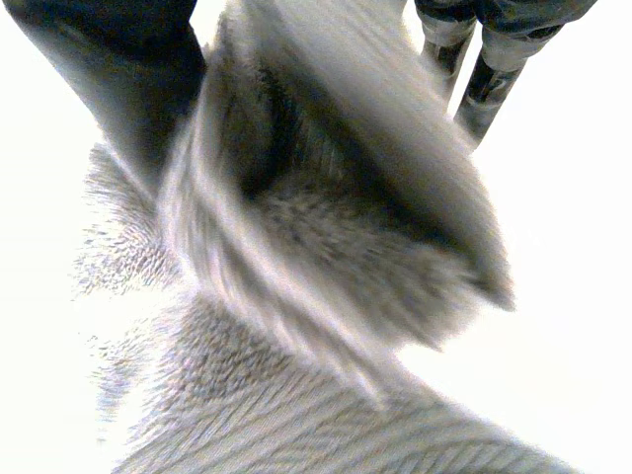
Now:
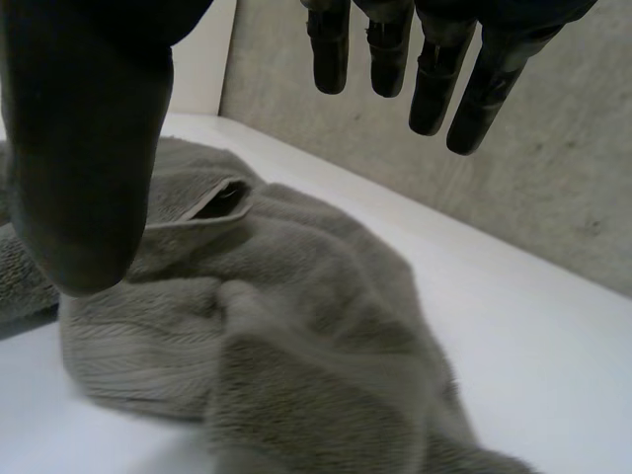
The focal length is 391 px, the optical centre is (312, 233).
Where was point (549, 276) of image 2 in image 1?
out of view
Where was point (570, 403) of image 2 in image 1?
out of view
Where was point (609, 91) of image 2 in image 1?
out of view
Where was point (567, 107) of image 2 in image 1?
out of view
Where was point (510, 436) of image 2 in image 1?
out of view
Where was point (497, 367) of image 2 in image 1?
out of view
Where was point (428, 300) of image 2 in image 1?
out of view
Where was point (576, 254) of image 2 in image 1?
out of view
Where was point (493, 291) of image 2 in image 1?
out of view
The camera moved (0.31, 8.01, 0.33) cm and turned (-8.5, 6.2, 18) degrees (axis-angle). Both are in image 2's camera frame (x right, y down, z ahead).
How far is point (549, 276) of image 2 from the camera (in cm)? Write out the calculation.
In image 1: out of view, so can't triangulate
Depth ≈ 54.0 cm
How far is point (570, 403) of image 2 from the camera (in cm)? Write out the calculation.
In image 1: out of view, so can't triangulate
Depth ≈ 31.5 cm
